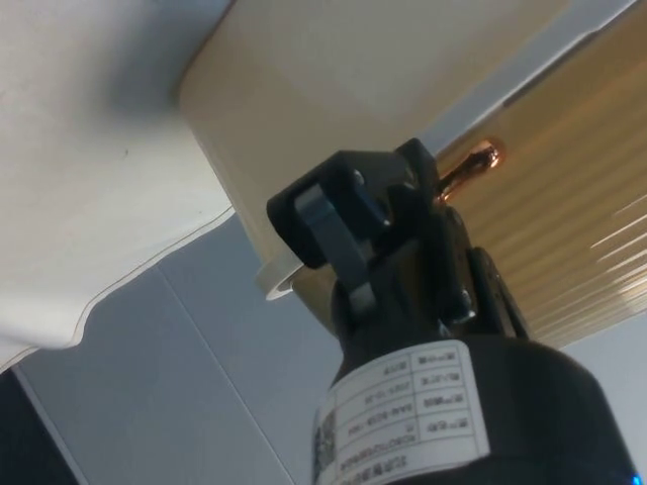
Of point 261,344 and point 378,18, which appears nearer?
point 378,18

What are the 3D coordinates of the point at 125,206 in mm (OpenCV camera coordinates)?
(-163, -38, 505)

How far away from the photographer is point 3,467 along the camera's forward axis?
4.417 ft

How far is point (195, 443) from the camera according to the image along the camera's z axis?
1.37 m

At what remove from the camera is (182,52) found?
35.3 cm

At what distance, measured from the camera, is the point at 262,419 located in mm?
1352

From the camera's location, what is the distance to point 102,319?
4.602ft

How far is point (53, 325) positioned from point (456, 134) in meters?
0.55

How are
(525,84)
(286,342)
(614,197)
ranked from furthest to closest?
(286,342) → (614,197) → (525,84)

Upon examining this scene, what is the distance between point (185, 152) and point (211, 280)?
0.91 m

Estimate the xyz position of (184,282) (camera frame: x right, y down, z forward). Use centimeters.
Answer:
(-31.5, 6.5, 137.3)

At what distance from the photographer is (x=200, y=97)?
35.9 centimetres

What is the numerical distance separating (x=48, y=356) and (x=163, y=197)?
1.06 metres

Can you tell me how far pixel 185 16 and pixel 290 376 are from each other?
3.571 feet

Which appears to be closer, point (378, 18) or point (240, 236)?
point (378, 18)

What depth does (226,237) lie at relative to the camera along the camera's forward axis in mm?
1354

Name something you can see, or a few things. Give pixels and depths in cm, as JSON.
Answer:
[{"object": "ribbed lid", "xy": [567, 193], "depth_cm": 26.5}]

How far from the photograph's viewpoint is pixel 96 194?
1.481ft
